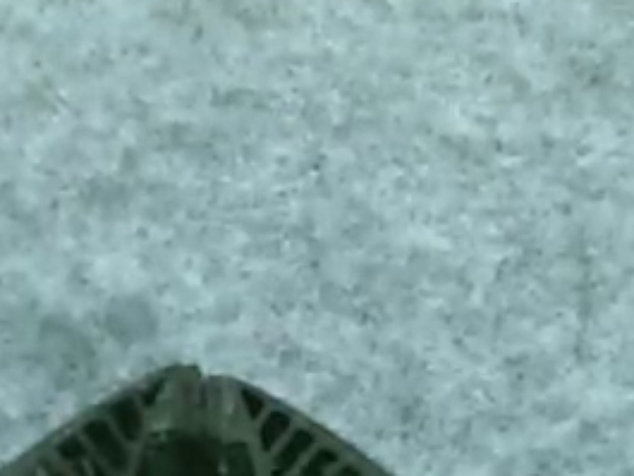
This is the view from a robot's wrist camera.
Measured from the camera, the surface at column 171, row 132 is 14.8 cm away.
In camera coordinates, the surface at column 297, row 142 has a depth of 15.0 cm.
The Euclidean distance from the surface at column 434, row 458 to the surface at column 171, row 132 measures 5.7 cm.
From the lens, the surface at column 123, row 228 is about 14.4 cm away.
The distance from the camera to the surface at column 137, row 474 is 10.8 cm.
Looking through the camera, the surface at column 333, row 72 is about 15.3 cm away.
